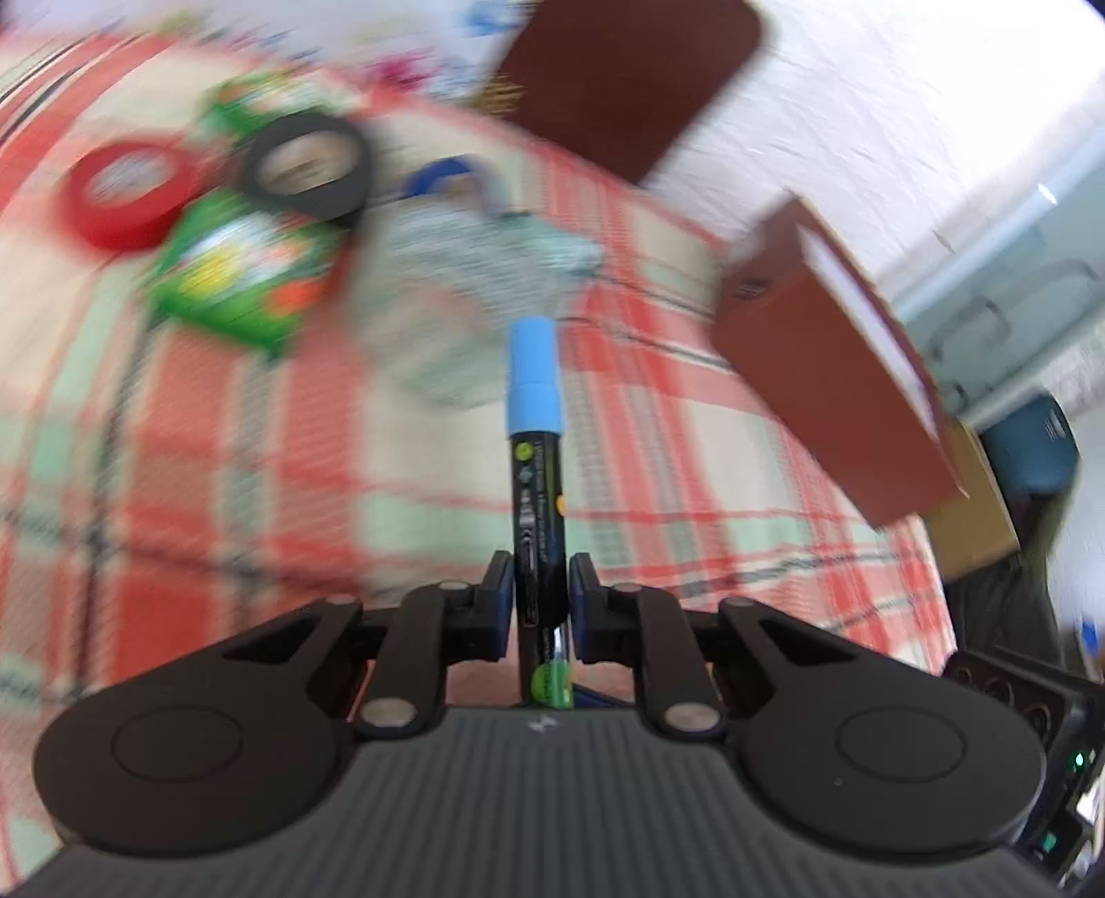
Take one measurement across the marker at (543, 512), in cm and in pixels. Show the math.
Actual span ≈ 1.3 cm
Opposite edges: (511, 514), (564, 512)
Span in pixels = sqrt((564 - 511)^2 + (514 - 512)^2) = 53 px
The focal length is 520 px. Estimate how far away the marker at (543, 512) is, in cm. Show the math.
Depth = focal length * actual span / span in pixels = 520 * 1.3 / 53 = 12.8 cm
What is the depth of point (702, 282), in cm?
40.1
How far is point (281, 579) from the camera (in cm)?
13.3
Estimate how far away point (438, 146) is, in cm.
28.9
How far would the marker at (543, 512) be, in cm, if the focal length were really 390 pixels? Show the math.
Depth = focal length * actual span / span in pixels = 390 * 1.3 / 53 = 9.6 cm
